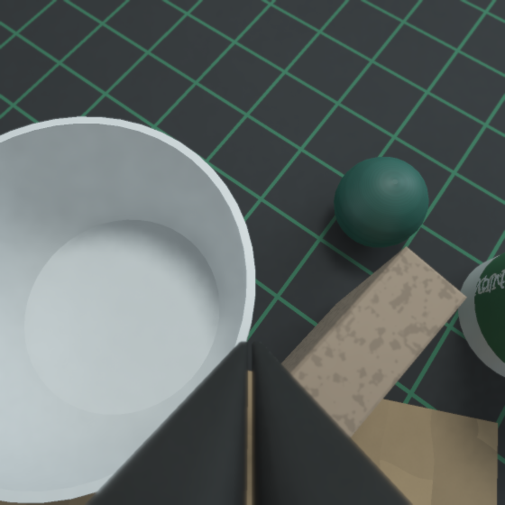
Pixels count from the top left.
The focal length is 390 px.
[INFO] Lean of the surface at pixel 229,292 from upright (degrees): 23°
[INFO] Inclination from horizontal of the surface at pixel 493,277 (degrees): 90°
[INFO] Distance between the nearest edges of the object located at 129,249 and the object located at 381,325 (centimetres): 1.3 centimetres
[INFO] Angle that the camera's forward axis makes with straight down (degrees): 17°
